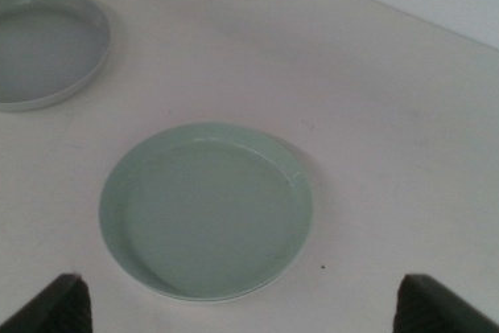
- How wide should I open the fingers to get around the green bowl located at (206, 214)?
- 18.3 cm
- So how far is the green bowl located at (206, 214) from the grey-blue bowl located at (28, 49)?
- 29.9 cm
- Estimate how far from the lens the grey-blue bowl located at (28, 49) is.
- 66.7 cm
